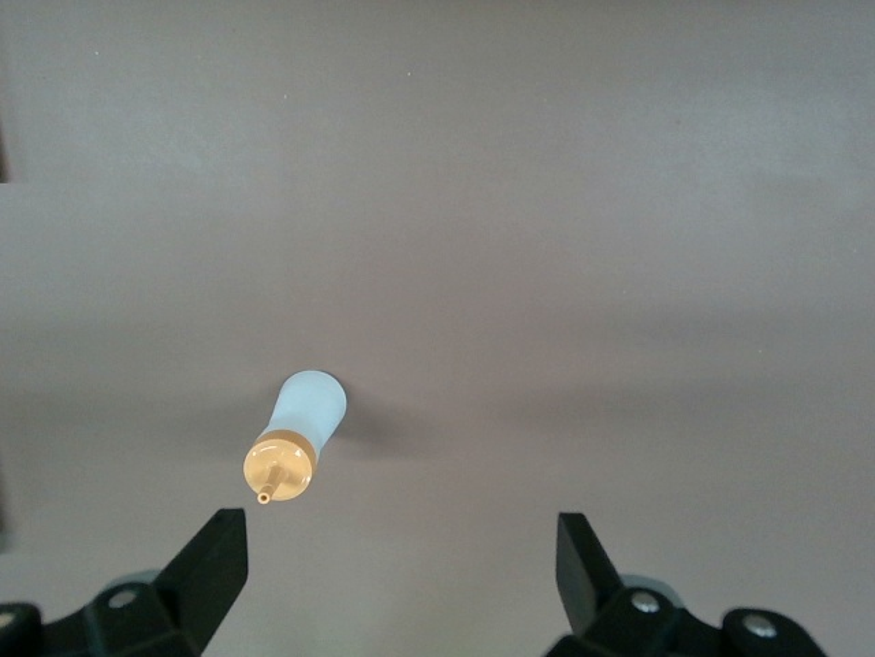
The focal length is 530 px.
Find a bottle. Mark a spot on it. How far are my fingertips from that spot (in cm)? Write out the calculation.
Where the fingertips would meet: pixel (406, 523), depth ≈ 16.4 cm
Bottle: pixel (311, 403), depth ≈ 48.9 cm
Forward = object depth - fingertip depth = 48.9 - 16.4 = 32.5 cm
Right of the fingertips ≈ -10.9 cm
Down from the fingertips ≈ 0.7 cm
Straight-line distance = sqrt(forward^2 + right^2 + down^2) = sqrt(32.5^2 + (-10.9)^2 + 0.7^2) = 34.3 cm
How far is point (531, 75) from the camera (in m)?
0.50
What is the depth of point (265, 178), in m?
0.51
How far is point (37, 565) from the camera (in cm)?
60.0
